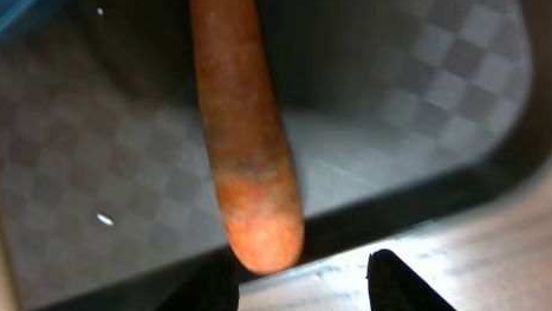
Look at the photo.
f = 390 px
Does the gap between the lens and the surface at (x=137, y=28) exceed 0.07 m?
Yep
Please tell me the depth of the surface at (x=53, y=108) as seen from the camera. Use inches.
5.9 in
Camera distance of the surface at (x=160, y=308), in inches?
2.7 in
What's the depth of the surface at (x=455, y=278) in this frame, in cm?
15.9 cm
